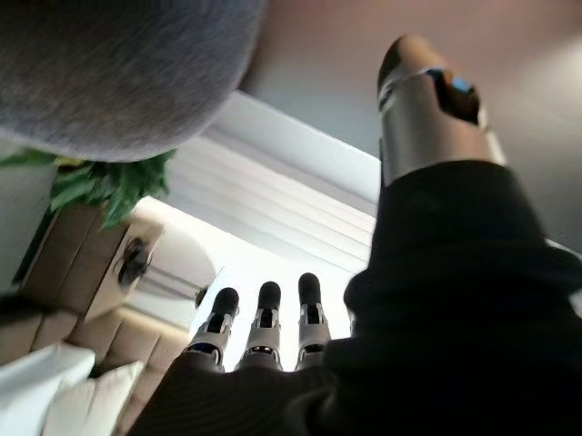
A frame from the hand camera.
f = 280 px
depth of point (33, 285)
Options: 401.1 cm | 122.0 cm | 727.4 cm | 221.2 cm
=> 122.0 cm
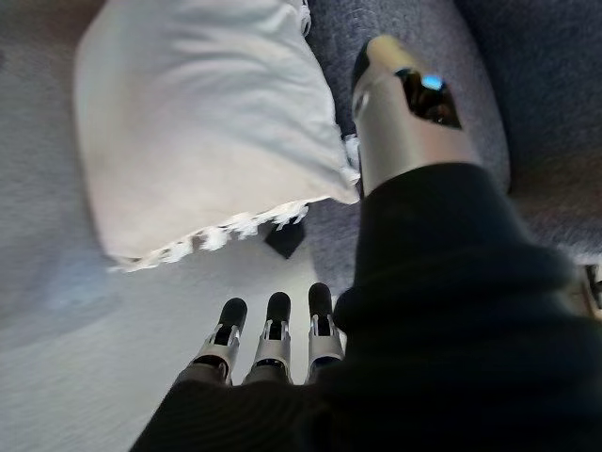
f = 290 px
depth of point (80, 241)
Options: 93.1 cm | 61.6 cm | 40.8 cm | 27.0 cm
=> 40.8 cm
